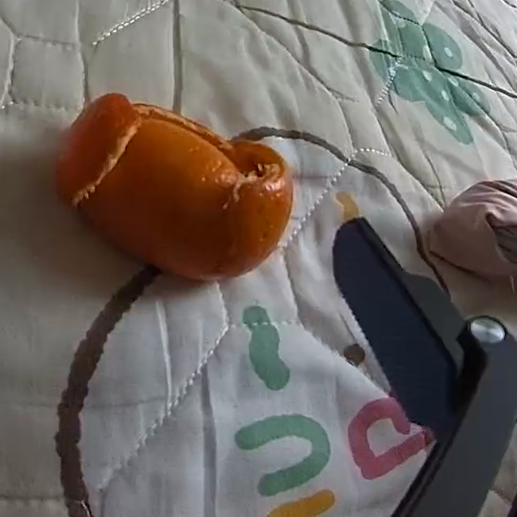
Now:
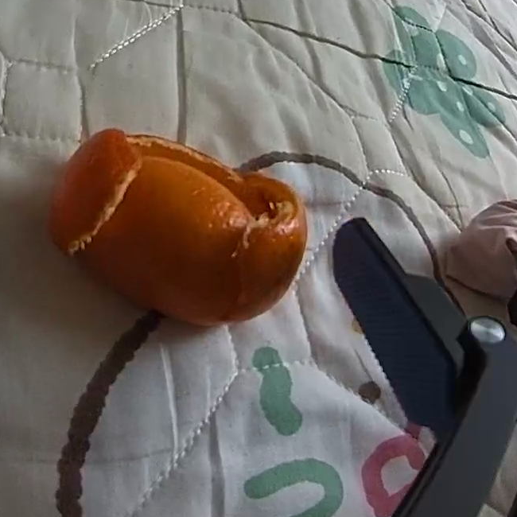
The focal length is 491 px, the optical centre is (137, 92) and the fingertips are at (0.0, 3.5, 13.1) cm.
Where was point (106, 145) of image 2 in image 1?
[109, 104]
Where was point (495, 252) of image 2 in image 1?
[475, 228]
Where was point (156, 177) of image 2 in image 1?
[154, 137]
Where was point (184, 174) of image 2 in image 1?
[180, 134]
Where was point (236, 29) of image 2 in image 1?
[230, 14]
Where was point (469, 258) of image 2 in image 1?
[451, 235]
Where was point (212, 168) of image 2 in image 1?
[206, 135]
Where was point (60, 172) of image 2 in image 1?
[63, 135]
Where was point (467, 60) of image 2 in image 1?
[453, 53]
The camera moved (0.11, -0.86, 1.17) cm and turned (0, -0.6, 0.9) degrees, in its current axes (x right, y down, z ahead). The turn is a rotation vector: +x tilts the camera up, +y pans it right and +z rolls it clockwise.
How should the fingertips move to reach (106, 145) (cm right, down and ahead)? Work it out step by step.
Match in image 1: (109, 104)
Lens distortion: small
With the camera's turn undone = (109, 104) rotated by (0, 0.6, -0.9) degrees = (114, 104)
Shift in y = 104 - 145 = -41 px
Pixels from centre = 104 - 92 = 12 px
Depth = (focal length × move down - pixels from centre × move ahead) / shift = (491 × (-0.86) - 12 × 1.17) / (-41) = (-422.26 - 14.04) / (-41) = -436.3 / (-41) = 10.6 cm
Right of the camera = (x - centre x) × depth / focal length = (106 - 137) × 10.6 / 491 = -0.7 cm
Down from the camera = (y - centre y) × depth / focal length = (145 - 92) × 10.6 / 491 = 1.1 cm
From the fingertips = (right, down, depth) - fingertips = (-0.7, 1.1, 10.6) - (0.0, 3.5, 13.1) = (-0.7, -2.4, -2.5) cm
Between the fingers? no
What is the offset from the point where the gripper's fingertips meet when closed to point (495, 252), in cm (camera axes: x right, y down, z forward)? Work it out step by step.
Match in image 1: (475, 228)
Lens distortion: too large to triangulate
Estimated depth ≈ 13.4 cm
Right of the camera ≈ 12.9 cm
Down from the camera ≈ 5.7 cm
From the fingertips = (right, down, depth) - fingertips = (12.9, 5.7, 13.4) - (0.0, 3.5, 13.1) = (12.9, 2.2, 0.3) cm
Between the fingers? no
